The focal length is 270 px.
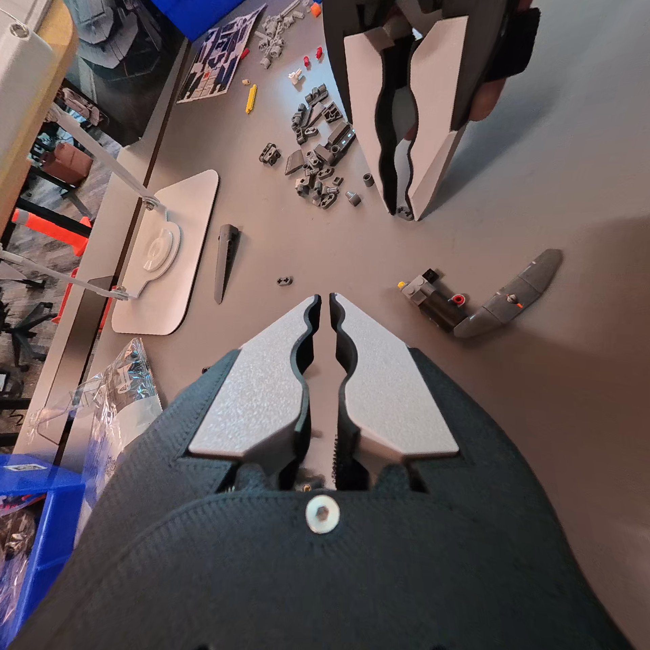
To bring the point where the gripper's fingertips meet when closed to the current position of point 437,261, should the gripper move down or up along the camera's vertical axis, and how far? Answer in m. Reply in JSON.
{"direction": "up", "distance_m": 0.029}

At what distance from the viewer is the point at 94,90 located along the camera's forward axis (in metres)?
0.464

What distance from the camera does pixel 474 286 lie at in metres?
0.173

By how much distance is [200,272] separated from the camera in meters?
0.321

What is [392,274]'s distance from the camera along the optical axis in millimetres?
203

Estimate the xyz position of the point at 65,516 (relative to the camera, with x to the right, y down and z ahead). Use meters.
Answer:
(-0.247, 0.183, 0.260)

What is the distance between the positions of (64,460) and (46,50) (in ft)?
1.460

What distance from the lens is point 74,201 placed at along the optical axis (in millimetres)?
3140

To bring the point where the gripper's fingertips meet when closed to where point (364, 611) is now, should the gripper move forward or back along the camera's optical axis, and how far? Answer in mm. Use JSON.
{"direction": "back", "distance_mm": 113}

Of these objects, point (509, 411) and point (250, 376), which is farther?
point (509, 411)

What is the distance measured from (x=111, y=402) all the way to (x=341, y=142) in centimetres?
35.5

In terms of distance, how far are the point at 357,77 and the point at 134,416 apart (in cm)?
33.0

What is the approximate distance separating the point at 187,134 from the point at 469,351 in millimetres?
518

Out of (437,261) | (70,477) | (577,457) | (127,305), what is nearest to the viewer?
(577,457)

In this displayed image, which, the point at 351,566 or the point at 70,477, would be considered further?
the point at 70,477

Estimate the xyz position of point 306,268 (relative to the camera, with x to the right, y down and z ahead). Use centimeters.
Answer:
(-1.6, -5.1, 24.4)

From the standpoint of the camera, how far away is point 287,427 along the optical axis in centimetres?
6.9

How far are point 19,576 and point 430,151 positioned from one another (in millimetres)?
497

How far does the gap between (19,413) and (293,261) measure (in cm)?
361.1

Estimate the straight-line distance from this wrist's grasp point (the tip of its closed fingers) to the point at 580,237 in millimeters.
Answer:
146

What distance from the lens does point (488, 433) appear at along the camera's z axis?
6.7cm

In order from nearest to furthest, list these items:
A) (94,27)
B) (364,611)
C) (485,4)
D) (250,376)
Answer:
(364,611)
(250,376)
(485,4)
(94,27)

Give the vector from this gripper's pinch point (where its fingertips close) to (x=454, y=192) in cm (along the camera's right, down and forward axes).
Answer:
(9.3, -7.9, 4.3)

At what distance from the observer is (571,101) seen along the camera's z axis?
0.565 ft

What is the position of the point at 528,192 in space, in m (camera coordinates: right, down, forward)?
(0.128, -0.083, 0.171)

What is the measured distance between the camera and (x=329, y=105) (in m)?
0.286

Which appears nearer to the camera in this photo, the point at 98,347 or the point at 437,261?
the point at 437,261
